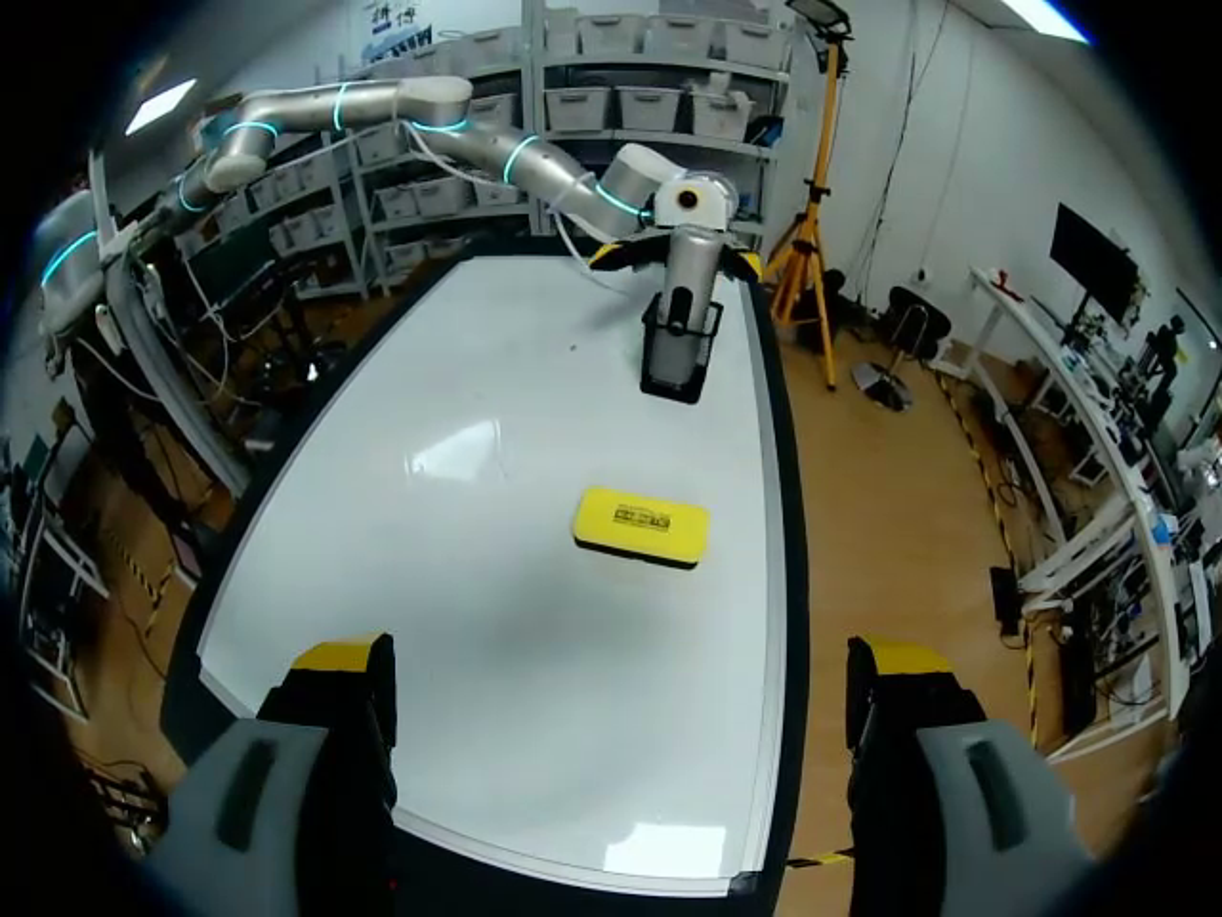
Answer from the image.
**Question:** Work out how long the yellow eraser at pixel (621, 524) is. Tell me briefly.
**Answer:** Approximately 4.3 inches.

